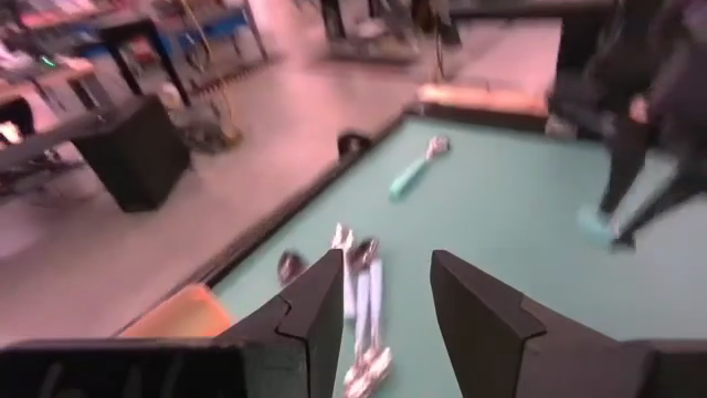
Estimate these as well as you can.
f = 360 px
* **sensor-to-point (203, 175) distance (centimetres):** 253
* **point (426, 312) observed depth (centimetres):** 40
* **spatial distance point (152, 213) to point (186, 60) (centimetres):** 203
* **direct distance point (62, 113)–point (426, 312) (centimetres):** 334
